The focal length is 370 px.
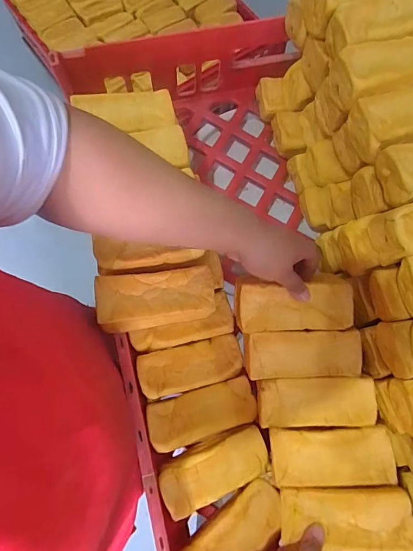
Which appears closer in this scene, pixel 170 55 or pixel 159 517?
pixel 159 517

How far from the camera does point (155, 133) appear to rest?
1.647 feet

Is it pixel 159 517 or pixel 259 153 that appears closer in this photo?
pixel 159 517

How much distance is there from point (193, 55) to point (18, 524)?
58.0cm

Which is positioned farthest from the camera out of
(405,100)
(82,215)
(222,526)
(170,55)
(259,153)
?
(259,153)

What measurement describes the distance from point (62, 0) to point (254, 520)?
143.5 cm

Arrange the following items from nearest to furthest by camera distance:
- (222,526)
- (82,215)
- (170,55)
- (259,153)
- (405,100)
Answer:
(82,215)
(405,100)
(222,526)
(170,55)
(259,153)

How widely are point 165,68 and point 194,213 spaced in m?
0.341

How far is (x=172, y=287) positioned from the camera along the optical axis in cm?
45.5

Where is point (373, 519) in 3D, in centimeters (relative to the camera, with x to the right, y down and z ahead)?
(17.6, 25.6, 39.3)

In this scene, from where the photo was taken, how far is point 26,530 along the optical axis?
0.180 metres

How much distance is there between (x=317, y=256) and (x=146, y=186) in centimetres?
23.2

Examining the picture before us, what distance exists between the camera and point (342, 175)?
49.9 cm

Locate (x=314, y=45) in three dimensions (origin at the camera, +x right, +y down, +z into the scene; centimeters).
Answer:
(14.1, -30.1, 45.7)

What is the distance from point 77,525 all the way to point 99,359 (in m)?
0.165

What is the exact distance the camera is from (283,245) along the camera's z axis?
1.296ft

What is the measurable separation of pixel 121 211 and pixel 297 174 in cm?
33.5

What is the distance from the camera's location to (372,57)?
381mm

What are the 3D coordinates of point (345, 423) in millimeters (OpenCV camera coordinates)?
(162, 171, 430)

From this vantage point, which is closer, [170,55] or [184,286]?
[184,286]

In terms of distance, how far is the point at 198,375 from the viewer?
48.1 centimetres

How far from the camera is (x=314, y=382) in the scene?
1.448ft

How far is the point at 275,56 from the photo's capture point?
1.910 feet
